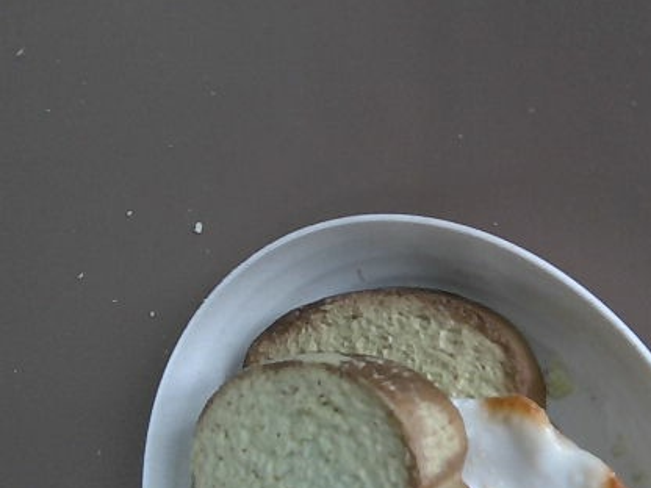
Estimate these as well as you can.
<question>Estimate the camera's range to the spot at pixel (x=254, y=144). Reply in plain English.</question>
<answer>The depth is 27.5 cm.</answer>
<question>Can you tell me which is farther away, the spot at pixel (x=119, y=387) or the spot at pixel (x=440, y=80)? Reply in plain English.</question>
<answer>the spot at pixel (x=119, y=387)</answer>
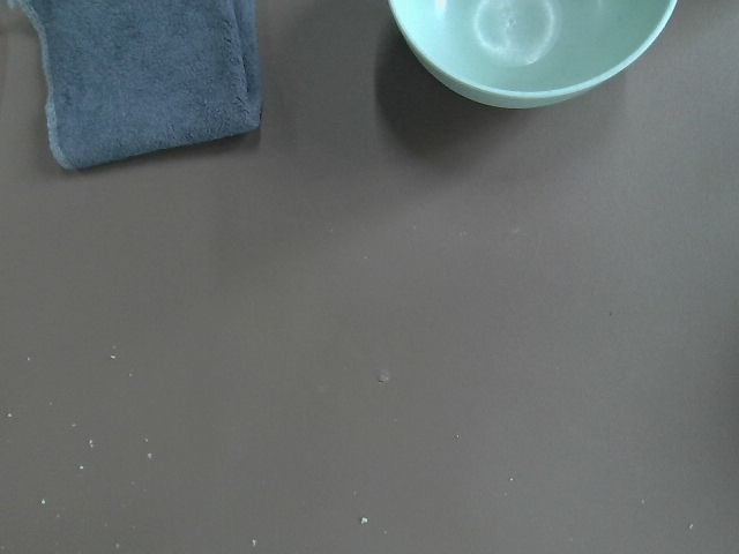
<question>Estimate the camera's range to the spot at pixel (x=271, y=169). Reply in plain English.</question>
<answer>The depth is 30.7 cm.</answer>
